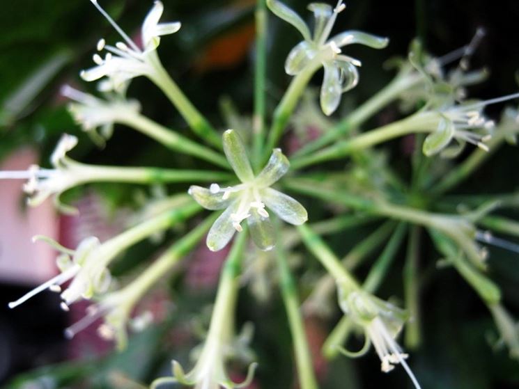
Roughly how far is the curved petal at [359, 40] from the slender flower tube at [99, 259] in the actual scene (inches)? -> around 1.8 inches
